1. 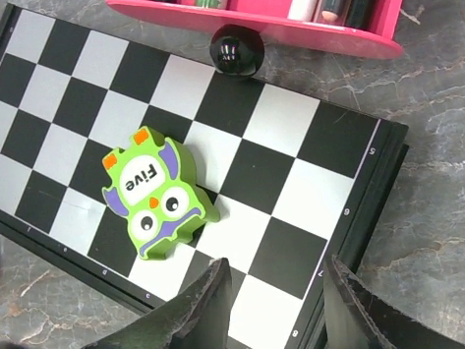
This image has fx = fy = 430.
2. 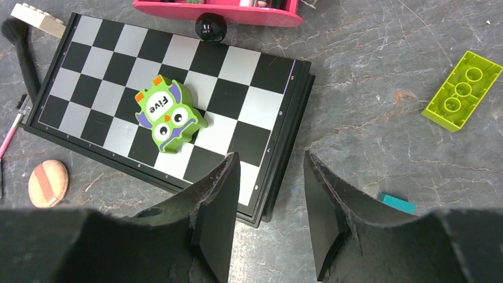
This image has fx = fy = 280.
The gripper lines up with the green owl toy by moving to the left.
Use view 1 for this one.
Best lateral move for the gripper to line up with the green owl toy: left.
